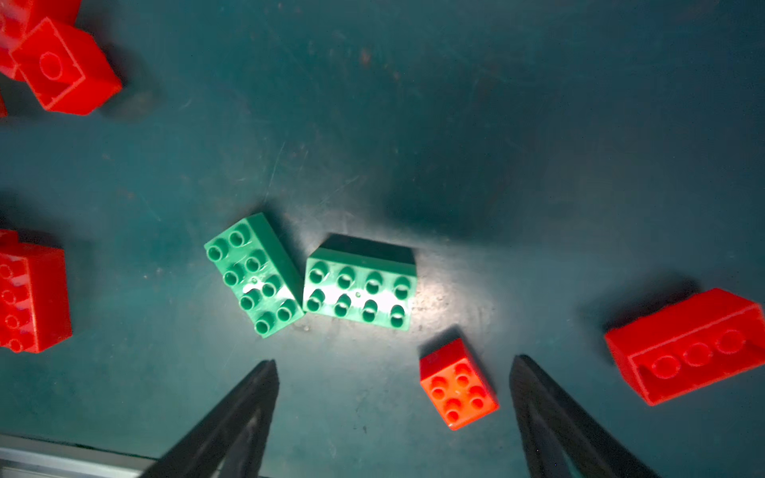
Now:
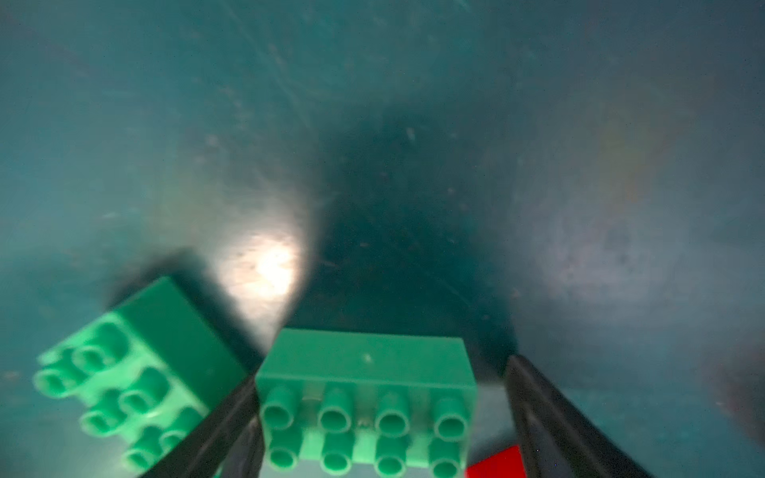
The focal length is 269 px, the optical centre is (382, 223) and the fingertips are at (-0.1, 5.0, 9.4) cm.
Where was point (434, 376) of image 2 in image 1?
[398, 272]
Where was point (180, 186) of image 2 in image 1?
[281, 167]
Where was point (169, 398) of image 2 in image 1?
[265, 267]
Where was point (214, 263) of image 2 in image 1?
[289, 209]
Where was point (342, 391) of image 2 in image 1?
[350, 269]
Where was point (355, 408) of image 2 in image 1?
[355, 277]
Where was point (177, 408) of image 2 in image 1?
[268, 275]
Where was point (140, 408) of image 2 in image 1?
[253, 269]
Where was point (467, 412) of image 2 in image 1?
[409, 286]
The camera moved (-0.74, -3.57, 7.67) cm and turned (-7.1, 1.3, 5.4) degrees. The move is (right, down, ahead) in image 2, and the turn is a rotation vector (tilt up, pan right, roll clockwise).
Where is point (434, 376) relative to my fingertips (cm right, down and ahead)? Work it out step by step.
Match in image 1: (398, 272)
Lens distortion: small
Corrected for the turn = (398, 272) rotated by (7.1, -1.3, -5.4) degrees = (395, 237)
Shift in y = 237 - 376 = -139 px
Pixels from centre = 237 - 223 = 14 px
Depth = (focal length * move down - pixels from centre * move ahead) / shift = (269 * (-3.57) - 14 * 7.67) / (-139) = (-960.33 - 107.38) / (-139) = -1067.71 / (-139) = 7.7 cm
Right of the camera ≈ 1.5 cm
Down from the camera ≈ 4.1 cm
Offset = (right, down, depth) - fingertips = (1.5, 4.1, 7.7) - (-0.1, 5.0, 9.4) = (1.6, -0.9, -1.7) cm
Between the fingers? maybe
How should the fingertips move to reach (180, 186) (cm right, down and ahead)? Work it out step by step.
Match in image 1: (281, 167)
Lens distortion: small
Corrected for the turn = (281, 167) rotated by (7.1, -1.3, -5.4) degrees = (264, 141)
Shift in x = 264 - 180 = 84 px
Pixels from centre = 264 - 382 = -118 px
Depth = (focal length * move right - pixels from centre * move ahead) / shift = (269 * (-0.74) - (-118) * 7.67) / 84 = (-199.06 - (-905.06)) / 84 = 706 / 84 = 8.4 cm
Right of the camera = (x - centre x) * depth / focal length = (180 - 382) * 8.4 / 269 = -6.3 cm
Down from the camera = (y - centre y) * depth / focal length = (186 - 223) * 8.4 / 269 = -1.2 cm
Offset = (right, down, depth) - fingertips = (-6.3, -1.2, 8.4) - (-0.1, 5.0, 9.4) = (-6.2, -6.2, -1.0) cm
Between the fingers? no
